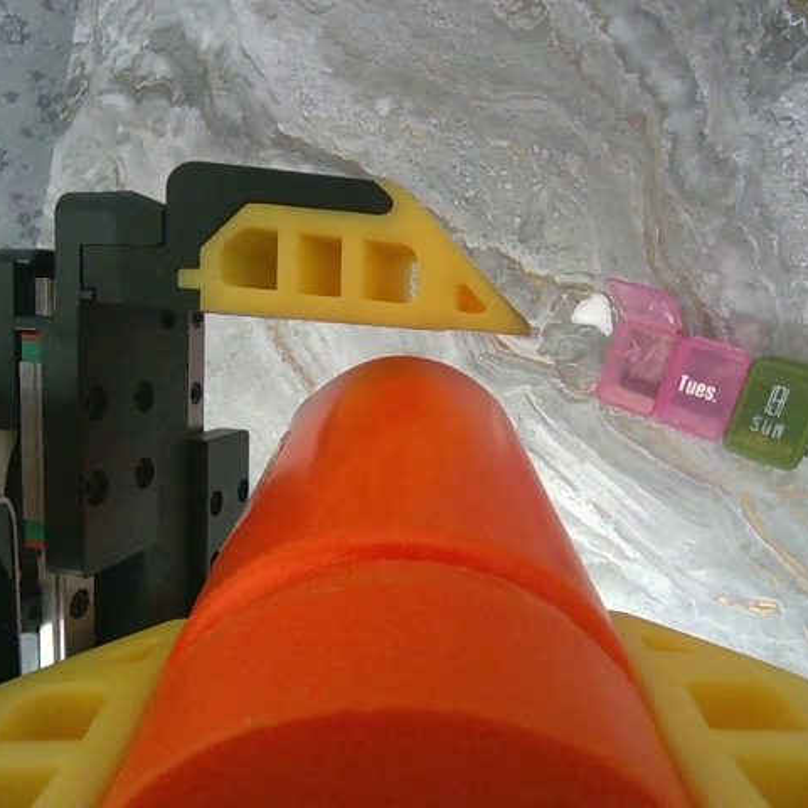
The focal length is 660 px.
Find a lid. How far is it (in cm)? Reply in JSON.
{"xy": [645, 303], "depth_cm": 29.0}
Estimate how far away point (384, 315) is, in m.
0.119
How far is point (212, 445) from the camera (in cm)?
16.1
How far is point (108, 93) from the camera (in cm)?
54.3
